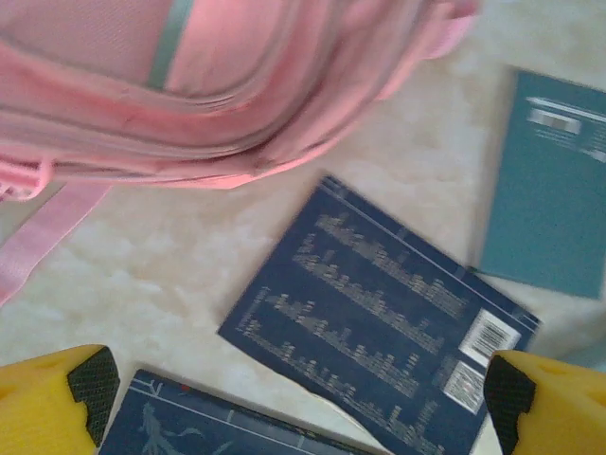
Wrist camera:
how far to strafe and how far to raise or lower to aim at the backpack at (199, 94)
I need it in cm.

You point straight at the backpack after moving 5.6 cm to the left and 4.9 cm up.

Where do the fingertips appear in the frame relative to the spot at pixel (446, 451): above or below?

The fingertips appear above the spot at pixel (446, 451) in the frame.

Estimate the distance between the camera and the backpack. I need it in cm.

Looking through the camera, the backpack is about 19.4 cm away.

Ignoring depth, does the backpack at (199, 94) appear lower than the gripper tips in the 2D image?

No.

